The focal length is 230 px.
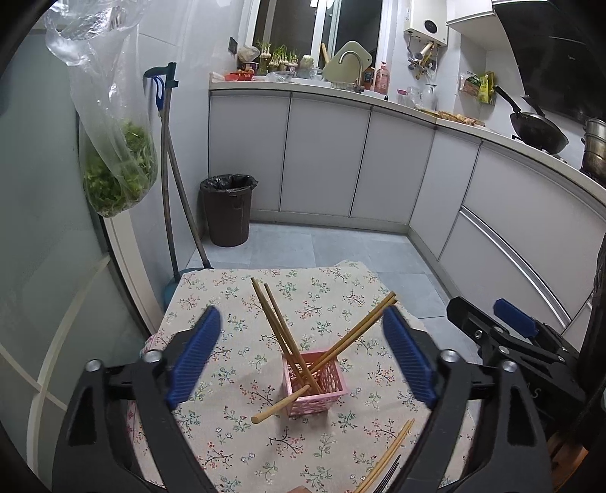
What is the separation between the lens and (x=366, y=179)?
1209mm

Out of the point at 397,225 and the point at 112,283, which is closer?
the point at 112,283

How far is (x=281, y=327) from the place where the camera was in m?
0.286

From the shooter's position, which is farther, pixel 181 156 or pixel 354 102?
pixel 354 102

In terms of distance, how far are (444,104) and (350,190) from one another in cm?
104.7

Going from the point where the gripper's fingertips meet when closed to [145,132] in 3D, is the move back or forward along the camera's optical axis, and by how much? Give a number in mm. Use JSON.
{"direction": "forward", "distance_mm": 64}

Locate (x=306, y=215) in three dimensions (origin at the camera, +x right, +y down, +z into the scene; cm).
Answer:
(2.1, -18.2, 132.0)

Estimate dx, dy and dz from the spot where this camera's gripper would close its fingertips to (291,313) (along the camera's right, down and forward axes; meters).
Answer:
(-0.026, 0.103, 0.350)

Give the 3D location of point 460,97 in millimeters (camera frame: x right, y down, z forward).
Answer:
(1078, -1028, 1077)

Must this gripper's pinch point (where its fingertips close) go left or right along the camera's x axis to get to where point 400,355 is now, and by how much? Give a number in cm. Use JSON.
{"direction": "right", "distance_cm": 4.4}

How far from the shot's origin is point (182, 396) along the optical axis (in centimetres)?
7.0

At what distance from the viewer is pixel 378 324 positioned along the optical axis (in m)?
0.469

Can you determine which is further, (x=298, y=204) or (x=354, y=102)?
(x=298, y=204)

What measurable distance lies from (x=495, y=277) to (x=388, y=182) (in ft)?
2.562

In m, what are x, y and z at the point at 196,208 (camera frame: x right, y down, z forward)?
(-0.510, -0.185, 1.023)

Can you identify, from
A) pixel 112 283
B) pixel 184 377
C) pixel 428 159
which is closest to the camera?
pixel 184 377

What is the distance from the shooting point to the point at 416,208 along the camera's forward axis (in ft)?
4.253

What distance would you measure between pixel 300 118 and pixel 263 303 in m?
1.007

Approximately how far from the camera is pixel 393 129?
1050 millimetres

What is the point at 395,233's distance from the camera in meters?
1.425

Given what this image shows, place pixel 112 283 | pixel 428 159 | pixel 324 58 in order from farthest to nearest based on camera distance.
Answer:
pixel 324 58 > pixel 428 159 > pixel 112 283

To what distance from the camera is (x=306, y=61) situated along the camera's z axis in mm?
1265

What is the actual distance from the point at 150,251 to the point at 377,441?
756 millimetres

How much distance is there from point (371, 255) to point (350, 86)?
1101mm

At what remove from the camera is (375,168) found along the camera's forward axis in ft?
3.842

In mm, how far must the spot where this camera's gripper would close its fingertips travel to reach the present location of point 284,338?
178

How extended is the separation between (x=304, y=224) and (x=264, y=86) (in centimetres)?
79.3
